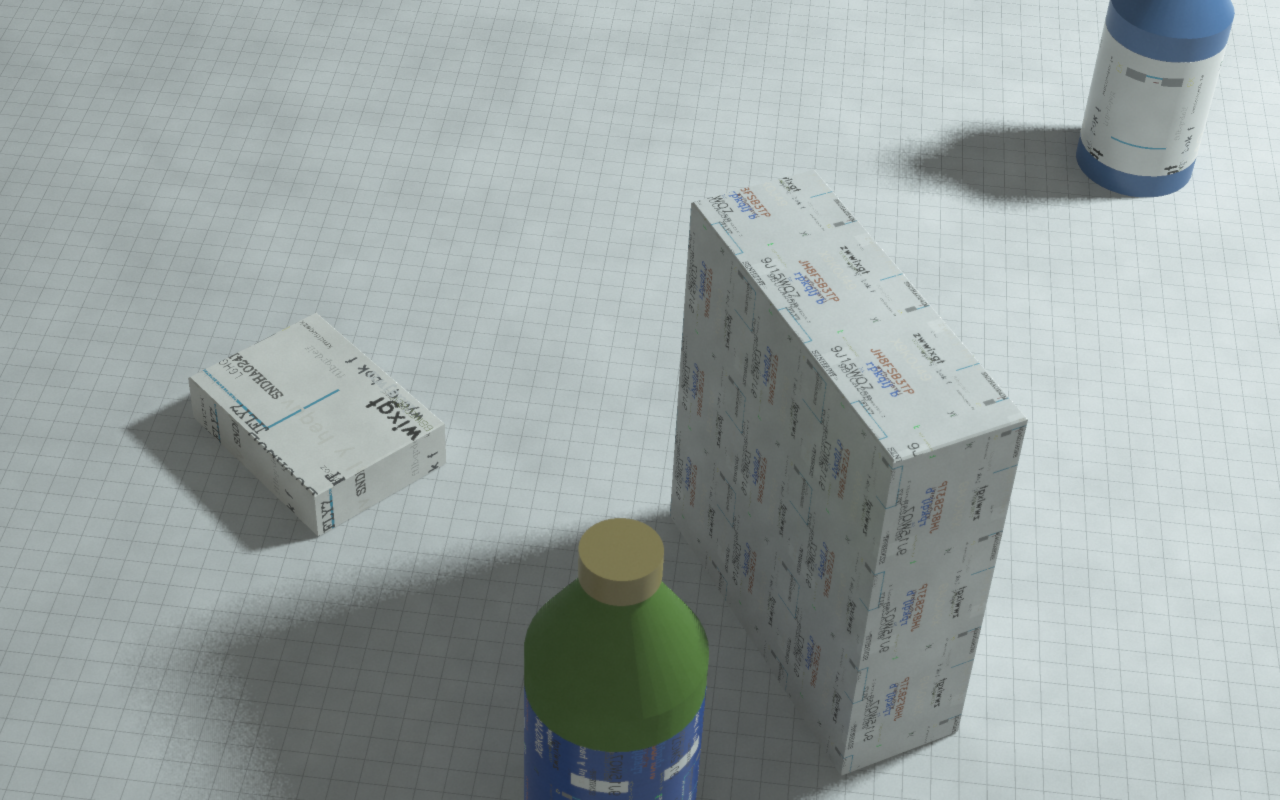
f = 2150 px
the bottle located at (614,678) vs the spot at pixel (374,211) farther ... The spot at pixel (374,211)
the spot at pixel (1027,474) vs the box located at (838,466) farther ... The spot at pixel (1027,474)
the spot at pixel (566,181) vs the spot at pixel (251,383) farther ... The spot at pixel (566,181)
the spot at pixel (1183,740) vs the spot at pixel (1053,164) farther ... The spot at pixel (1053,164)
